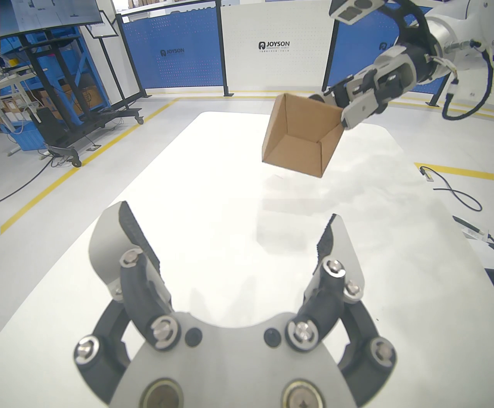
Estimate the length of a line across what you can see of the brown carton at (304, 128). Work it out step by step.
Physical size ≈ 8.0 cm
Edges: (293, 170), (313, 99)
Size in pixels = sqrt((313 - 293)^2 + (170 - 99)^2) = 74 px
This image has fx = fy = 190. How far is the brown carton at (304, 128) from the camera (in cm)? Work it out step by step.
Distance = focal length * physical size / size in pixels = 190 * 8.0 / 74 = 20.5 cm
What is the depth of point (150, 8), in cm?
235.1
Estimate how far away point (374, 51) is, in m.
2.114
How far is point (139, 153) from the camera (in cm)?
173.4
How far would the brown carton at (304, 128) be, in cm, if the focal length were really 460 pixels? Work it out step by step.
Distance = focal length * physical size / size in pixels = 460 * 8.0 / 74 = 49.7 cm
